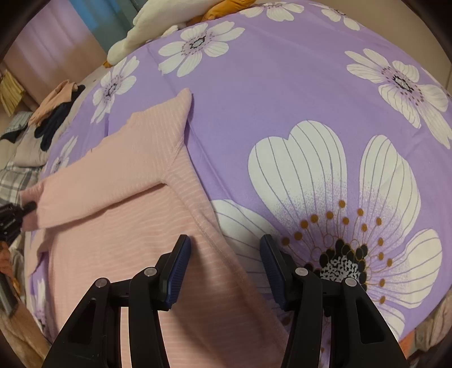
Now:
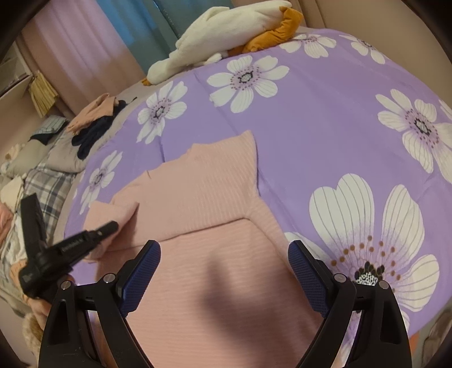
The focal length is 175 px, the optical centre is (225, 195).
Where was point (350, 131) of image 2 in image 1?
[309, 78]
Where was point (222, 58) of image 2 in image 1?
[178, 29]
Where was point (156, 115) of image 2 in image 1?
[108, 93]
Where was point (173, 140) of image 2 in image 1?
[118, 114]
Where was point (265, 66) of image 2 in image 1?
[220, 30]
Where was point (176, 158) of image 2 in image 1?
[117, 131]
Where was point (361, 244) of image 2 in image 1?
[328, 212]
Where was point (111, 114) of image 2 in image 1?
[69, 100]
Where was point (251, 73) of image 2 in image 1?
[203, 38]
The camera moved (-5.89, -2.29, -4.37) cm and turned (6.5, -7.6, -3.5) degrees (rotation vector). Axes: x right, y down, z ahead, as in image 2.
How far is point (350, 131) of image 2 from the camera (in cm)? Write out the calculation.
In image 1: (309, 78)
Lens distortion: too large to triangulate
Depth ≈ 21.6 cm
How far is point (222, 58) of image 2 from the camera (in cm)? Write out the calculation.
In image 1: (178, 29)
Lens distortion: too large to triangulate
Depth ≈ 50.3 cm
